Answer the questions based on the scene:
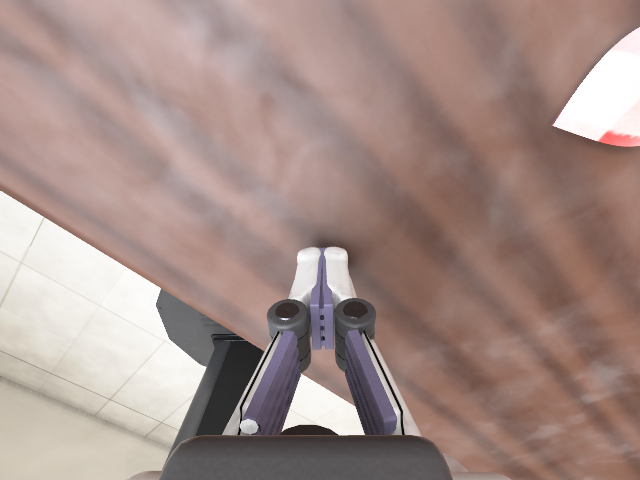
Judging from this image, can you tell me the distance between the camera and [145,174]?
13.7cm

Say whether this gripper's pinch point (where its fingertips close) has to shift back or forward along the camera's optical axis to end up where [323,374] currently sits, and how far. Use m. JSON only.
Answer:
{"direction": "forward", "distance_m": 0.071}

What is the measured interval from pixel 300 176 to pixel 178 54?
7.0 cm

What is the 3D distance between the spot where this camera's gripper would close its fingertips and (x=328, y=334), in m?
0.030

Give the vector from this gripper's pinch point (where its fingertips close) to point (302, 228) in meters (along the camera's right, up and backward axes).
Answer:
(-0.011, 0.027, -0.015)

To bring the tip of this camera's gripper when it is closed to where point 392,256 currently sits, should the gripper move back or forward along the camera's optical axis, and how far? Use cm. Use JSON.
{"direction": "forward", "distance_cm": 2.2}

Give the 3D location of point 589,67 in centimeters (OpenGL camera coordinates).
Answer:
(11.0, 7.1, -11.3)

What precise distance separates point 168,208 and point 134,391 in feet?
5.696

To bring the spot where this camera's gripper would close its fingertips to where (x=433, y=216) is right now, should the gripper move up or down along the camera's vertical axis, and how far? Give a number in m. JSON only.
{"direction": "up", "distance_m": 0.033}

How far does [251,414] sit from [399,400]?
0.131ft

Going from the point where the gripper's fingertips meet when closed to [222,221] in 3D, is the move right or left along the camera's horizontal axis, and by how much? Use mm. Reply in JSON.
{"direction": "left", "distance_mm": 54}

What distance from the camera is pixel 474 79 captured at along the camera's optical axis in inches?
4.57

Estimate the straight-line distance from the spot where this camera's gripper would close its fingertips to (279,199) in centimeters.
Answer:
4.8

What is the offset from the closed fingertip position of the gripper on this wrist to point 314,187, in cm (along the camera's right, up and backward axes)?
(-0.4, 4.7, -0.4)

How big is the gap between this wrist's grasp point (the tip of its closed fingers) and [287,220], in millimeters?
39

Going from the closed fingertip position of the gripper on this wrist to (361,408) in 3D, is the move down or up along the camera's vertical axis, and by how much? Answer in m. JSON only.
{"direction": "down", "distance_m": 0.030}

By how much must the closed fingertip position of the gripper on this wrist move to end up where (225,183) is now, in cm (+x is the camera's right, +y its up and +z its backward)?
(-4.9, 4.9, -0.4)

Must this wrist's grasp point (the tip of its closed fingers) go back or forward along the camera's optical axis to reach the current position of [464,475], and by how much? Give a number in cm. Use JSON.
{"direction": "back", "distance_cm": 8.9}

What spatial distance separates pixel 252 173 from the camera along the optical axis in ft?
0.447

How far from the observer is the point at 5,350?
4.241 feet
